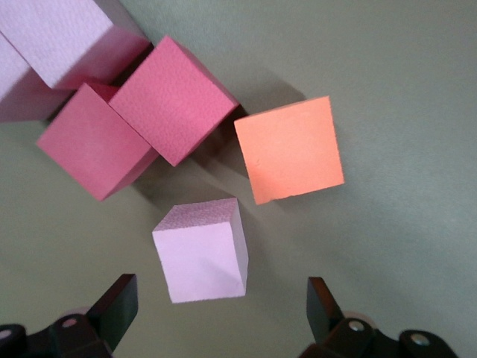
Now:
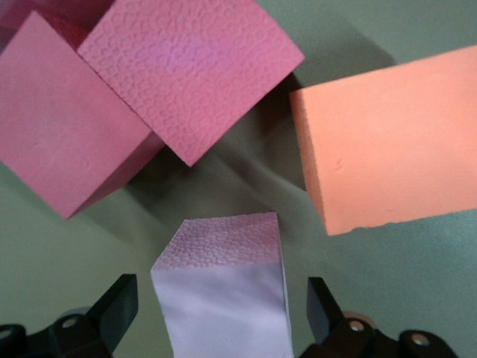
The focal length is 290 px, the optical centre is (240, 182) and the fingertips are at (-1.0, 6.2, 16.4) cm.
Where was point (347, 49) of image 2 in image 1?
[274, 89]
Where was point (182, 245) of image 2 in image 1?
[172, 218]
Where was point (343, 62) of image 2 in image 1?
[273, 97]
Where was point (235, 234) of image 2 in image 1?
[206, 211]
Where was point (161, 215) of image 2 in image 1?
[158, 203]
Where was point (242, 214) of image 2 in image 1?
[213, 200]
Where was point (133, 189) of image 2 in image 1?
[140, 186]
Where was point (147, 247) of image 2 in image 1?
[149, 225]
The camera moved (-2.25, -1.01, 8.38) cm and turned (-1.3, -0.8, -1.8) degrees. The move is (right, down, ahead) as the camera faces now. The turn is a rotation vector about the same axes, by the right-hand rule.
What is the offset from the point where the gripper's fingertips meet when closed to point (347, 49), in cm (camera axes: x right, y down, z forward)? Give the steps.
Match in image 1: (274, 89)
Lens distortion: small
With the camera's turn undone = (274, 89) rotated by (1.3, 0.8, 1.8) degrees = (281, 83)
Parallax in x = 281 − 347 = -66 px
Pixels from centre = 281 − 240 = 41 px
Depth = (focal length × move right − pixels from centre × move ahead) / parallax = (290 × (-2.25) − 41 × 8.38) / (-66) = (-652.5 − 343.58) / (-66) = -996.08 / (-66) = 15.1 cm
Right of the camera = (x − centre x) × depth / focal length = (347 − 240) × 15.1 / 290 = 5.6 cm
Down from the camera = (y − centre y) × depth / focal length = (49 − 182) × 15.1 / 290 = -6.9 cm
From the fingertips = (right, down, depth) − fingertips = (5.6, -6.9, 15.1) − (-1.0, 6.2, 16.4) = (6.6, -13.1, -1.3) cm
Between the fingers? no
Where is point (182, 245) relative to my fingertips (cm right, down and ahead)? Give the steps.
Match in image 1: (172, 218)
Lens distortion: small
With the camera's turn undone = (172, 218) rotated by (1.3, 0.8, 1.8) degrees = (175, 209)
Parallax in y = 209 − 245 = -36 px
Pixels from centre = 209 − 182 = 27 px
Depth = (focal length × move down − pixels from centre × move ahead) / parallax = (290 × (-1.01) − 27 × 8.38) / (-36) = (-292.9 − 226.26) / (-36) = -519.16 / (-36) = 14.4 cm
Right of the camera = (x − centre x) × depth / focal length = (182 − 240) × 14.4 / 290 = -2.9 cm
Down from the camera = (y − centre y) × depth / focal length = (245 − 182) × 14.4 / 290 = 3.1 cm
From the fingertips = (right, down, depth) − fingertips = (-2.9, 3.1, 14.4) − (-1.0, 6.2, 16.4) = (-1.9, -3.1, -2.0) cm
Between the fingers? no
